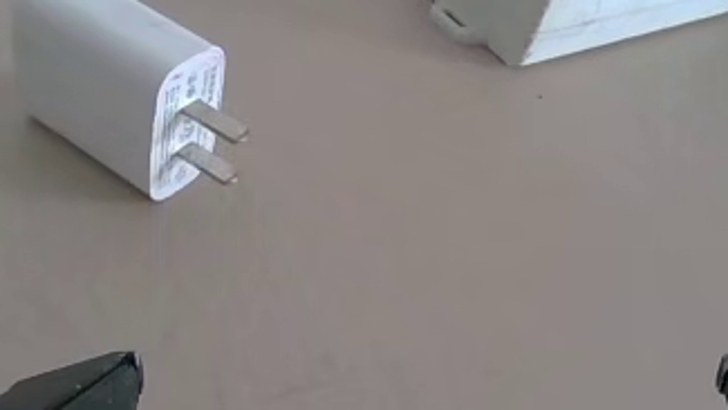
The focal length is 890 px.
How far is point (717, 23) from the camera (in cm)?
36.1
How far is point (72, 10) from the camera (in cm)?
20.3
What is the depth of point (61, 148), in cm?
23.8
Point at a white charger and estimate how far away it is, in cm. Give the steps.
Position in the image: (115, 79)
Endpoints: (15, 24), (216, 141)
Apparent size = sqrt((216 - 15)^2 + (141 - 24)^2) = 233 px
Actual size ≈ 5.4 cm
Depth = focal length * actual size / apparent size = 890 * 5.4 / 233 = 20.6 cm
